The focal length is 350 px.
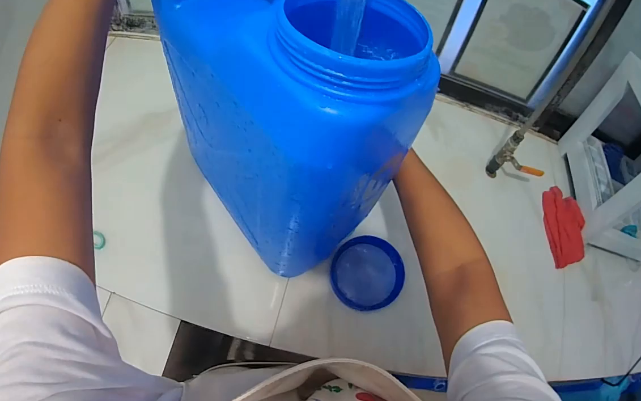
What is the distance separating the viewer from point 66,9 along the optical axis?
173 mm

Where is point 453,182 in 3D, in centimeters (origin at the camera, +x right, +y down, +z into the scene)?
(27.9, -3.4, 69.3)

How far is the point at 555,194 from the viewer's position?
2.318 feet

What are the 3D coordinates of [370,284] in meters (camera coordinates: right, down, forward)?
(0.083, 0.136, 0.552)

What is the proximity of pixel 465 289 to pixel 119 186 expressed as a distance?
578mm

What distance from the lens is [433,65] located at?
0.245 meters

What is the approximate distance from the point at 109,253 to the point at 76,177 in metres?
0.392

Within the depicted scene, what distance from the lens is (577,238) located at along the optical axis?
64.6cm

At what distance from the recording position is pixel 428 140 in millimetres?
721

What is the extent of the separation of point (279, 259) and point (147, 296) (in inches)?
8.82

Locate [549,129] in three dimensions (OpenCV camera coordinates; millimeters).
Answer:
(650, -178, 807)

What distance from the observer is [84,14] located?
18.4 cm

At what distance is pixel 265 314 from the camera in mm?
521

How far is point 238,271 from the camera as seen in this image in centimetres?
55.1

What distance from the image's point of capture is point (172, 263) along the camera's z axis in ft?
1.736
